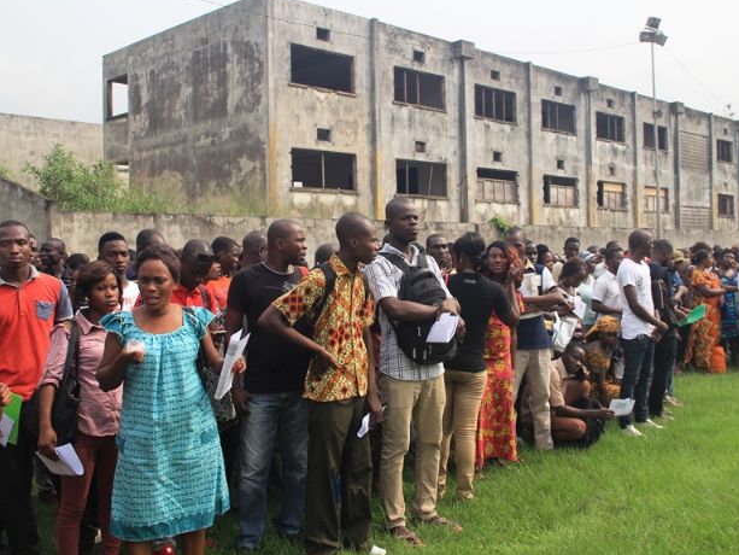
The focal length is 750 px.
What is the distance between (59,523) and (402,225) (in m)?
2.60

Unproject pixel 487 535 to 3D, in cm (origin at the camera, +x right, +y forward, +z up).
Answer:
(76, 479, -165)

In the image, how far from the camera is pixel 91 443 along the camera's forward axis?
159 inches

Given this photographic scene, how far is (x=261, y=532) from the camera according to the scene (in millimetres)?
4554

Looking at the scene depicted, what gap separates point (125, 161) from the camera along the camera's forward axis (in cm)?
2474

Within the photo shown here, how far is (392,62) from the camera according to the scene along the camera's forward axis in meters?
23.0

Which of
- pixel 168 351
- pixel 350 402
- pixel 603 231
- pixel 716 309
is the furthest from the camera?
pixel 603 231

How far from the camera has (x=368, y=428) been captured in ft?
14.2

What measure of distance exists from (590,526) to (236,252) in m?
3.50

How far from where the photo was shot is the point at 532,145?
91.4 feet

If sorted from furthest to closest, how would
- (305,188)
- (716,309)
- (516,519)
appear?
1. (305,188)
2. (716,309)
3. (516,519)

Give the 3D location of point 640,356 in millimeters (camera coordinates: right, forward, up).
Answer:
(2710, 7443, -789)

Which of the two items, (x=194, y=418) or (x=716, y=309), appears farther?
(x=716, y=309)

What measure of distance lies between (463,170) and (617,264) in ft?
56.3

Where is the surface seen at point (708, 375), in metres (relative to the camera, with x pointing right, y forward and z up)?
(4.93, 10.83, -1.43)

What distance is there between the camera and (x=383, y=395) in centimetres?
477

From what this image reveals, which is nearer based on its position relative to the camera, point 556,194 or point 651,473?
point 651,473

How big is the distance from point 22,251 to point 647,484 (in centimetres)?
465

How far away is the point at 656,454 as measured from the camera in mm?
6504

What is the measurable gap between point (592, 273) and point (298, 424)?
723 centimetres

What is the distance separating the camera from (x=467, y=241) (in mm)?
5385

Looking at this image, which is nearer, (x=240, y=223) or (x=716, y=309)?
(x=716, y=309)

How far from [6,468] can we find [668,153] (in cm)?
3437
